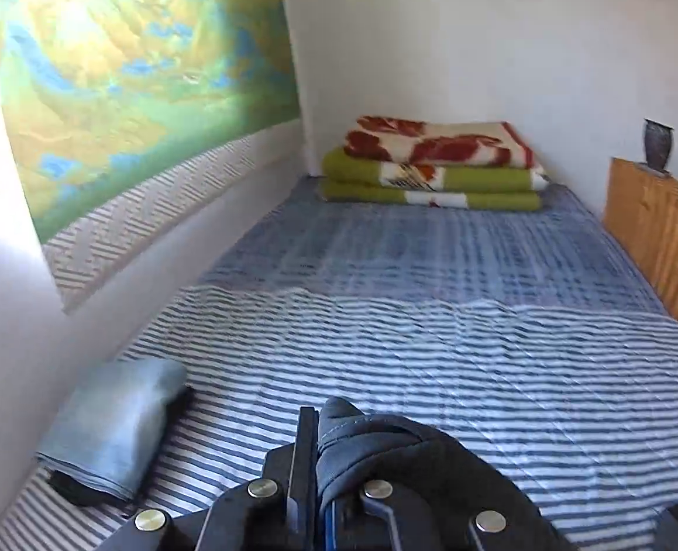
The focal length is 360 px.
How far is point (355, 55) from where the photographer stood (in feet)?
4.967

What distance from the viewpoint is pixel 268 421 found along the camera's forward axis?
1.789ft

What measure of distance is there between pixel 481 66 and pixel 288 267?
1.317 m

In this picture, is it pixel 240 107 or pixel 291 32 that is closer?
pixel 240 107

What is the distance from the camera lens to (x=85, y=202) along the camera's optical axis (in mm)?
599

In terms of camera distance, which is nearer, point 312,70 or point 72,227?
point 72,227

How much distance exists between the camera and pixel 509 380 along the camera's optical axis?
22.07 inches

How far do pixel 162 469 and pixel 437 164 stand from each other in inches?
49.62

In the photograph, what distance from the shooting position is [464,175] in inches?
49.31

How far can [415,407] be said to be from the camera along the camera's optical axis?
538 mm

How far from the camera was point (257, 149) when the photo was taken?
131.4cm

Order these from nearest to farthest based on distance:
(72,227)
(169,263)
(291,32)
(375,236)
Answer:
(72,227) → (169,263) → (375,236) → (291,32)

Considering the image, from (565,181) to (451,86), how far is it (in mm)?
717

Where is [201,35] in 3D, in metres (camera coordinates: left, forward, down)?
(0.407, 0.888, -0.769)

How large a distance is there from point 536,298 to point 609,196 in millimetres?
729

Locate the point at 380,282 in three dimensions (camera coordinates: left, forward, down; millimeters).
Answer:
(-101, 880, 17)

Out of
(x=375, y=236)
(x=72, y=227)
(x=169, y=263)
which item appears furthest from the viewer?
(x=375, y=236)

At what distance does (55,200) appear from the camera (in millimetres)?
521

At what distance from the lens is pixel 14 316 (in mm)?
456

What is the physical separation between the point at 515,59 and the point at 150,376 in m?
1.828

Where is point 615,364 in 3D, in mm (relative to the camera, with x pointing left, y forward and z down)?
(-549, 541, 152)

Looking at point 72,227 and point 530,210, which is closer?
point 72,227

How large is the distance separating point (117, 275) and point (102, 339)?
152 millimetres
